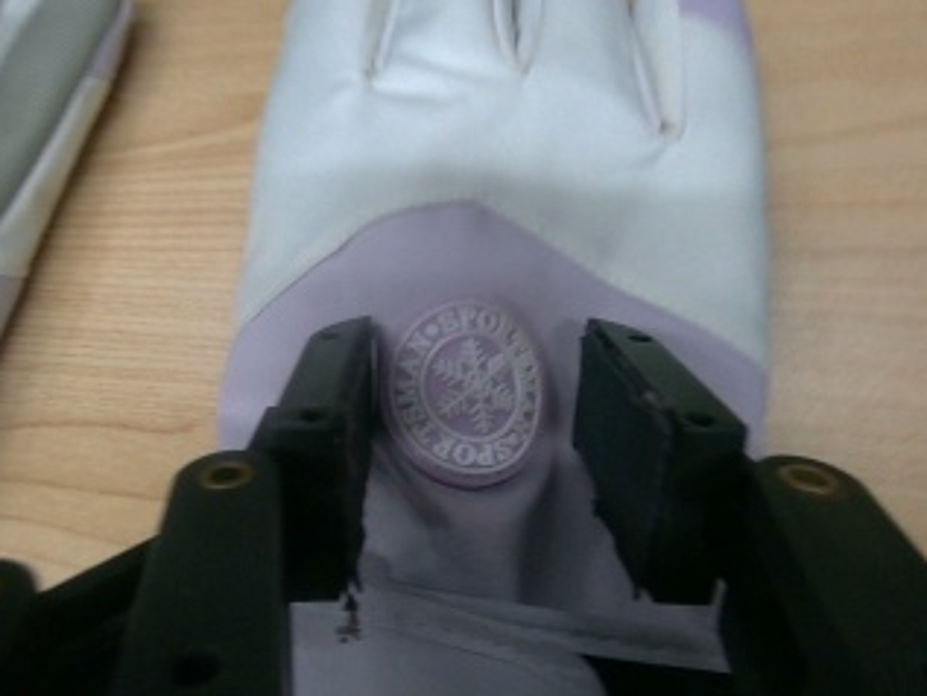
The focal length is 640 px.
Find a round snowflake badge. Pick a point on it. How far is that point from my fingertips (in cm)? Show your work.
Where the fingertips would meet: pixel (464, 381), depth ≈ 11.2 cm
Round snowflake badge: pixel (469, 393), depth ≈ 9.5 cm
Ahead = object depth − fingertip depth = 9.5 − 11.2 = -1.7 cm
Right of the fingertips ≈ -0.1 cm
Down from the fingertips ≈ 0.1 cm
Straight-line distance = √(ahead² + right² + down²) = √((-1.7)² + (-0.1)² + 0.1²) = 1.7 cm
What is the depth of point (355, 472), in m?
0.078
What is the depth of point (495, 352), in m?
0.096
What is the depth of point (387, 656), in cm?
8.8
